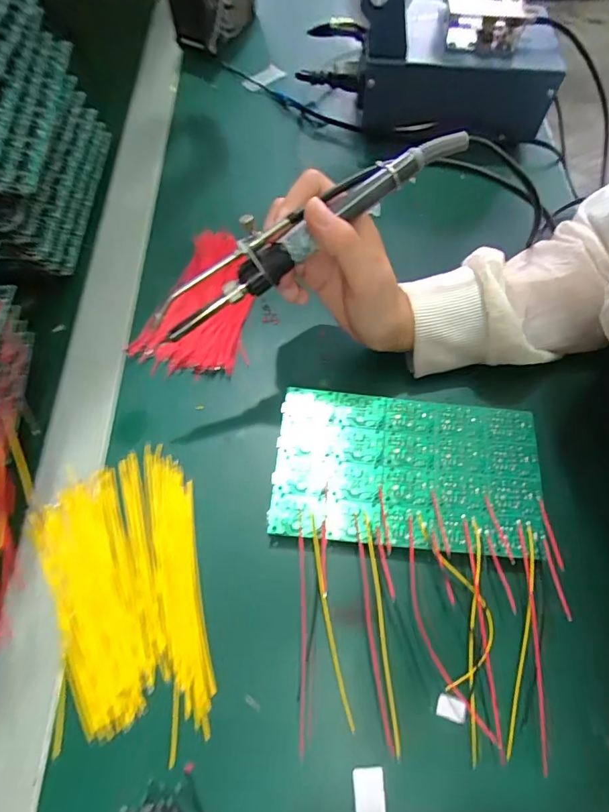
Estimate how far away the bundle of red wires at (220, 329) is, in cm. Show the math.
Edge pixels: (235, 238), (156, 366)
Actual span across the view ~ 11.9 cm
Apparent span = sqrt((235 - 156)**2 + (366 - 238)**2) = 150 px
Focal length ~ 430 px
Depth = focal length * actual span / apparent span = 430 * 11.9 / 150 = 34.1 cm
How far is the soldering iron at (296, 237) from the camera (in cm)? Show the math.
Edge pixels: (164, 341), (462, 131)
Actual span across the view ~ 20.2 cm
Apparent span = sqrt((462 - 164)**2 + (341 - 131)**2) = 365 px
Depth = focal length * actual span / apparent span = 430 * 20.2 / 365 = 23.8 cm
